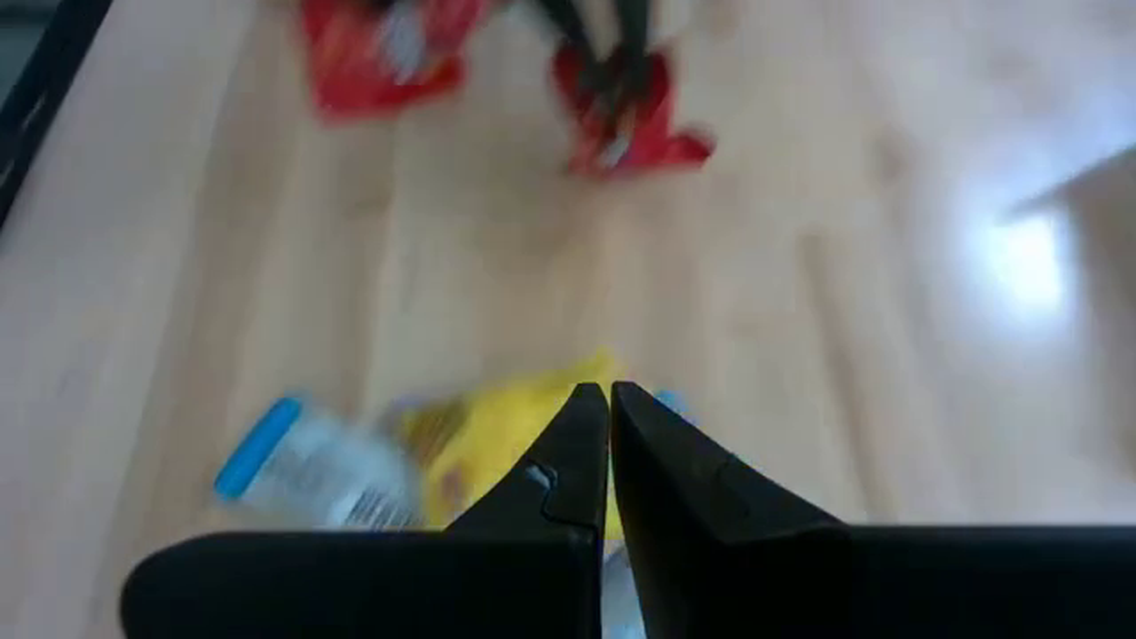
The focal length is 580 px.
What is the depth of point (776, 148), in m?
0.28
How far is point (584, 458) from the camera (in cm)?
7.4
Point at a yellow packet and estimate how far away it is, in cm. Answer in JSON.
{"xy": [467, 435], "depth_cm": 17.3}
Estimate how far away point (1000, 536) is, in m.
0.04
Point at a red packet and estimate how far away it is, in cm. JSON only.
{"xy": [384, 54], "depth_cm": 26.7}
